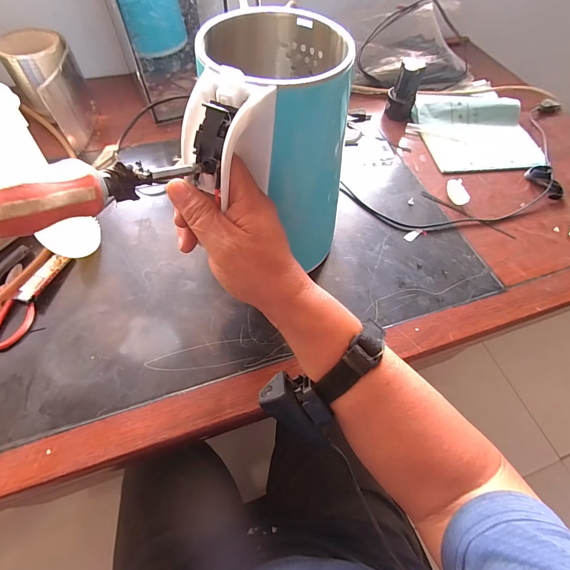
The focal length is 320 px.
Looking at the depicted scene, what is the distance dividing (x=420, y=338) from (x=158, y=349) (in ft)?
0.953

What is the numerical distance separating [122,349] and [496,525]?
34.8 cm

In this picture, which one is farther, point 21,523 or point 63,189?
point 21,523

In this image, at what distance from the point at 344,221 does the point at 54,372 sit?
385mm

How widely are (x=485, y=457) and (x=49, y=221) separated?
0.310 metres

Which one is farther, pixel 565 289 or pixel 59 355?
pixel 565 289

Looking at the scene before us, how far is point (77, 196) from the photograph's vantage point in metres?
0.133

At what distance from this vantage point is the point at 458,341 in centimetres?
36.0

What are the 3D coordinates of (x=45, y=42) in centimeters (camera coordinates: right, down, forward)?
(-35.7, -36.2, 47.3)

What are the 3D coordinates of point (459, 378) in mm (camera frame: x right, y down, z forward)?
(553, 297, 997)

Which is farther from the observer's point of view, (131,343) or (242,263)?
(131,343)

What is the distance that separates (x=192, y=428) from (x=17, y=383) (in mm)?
182

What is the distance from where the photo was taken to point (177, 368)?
33.3 centimetres

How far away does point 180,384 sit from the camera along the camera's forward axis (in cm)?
32.4

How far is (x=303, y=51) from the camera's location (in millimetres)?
291

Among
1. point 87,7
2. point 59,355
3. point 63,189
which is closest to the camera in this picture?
point 63,189

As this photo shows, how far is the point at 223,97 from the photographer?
8.10 inches

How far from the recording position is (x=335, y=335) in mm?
243

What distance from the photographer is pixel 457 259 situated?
0.423 m

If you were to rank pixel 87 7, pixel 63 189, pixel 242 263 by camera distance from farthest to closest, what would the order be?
pixel 87 7, pixel 242 263, pixel 63 189

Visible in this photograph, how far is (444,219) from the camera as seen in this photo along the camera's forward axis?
0.453 m

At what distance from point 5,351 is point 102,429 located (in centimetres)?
14.4

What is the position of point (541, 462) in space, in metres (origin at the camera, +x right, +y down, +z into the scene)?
(0.746, 0.516, 0.917)
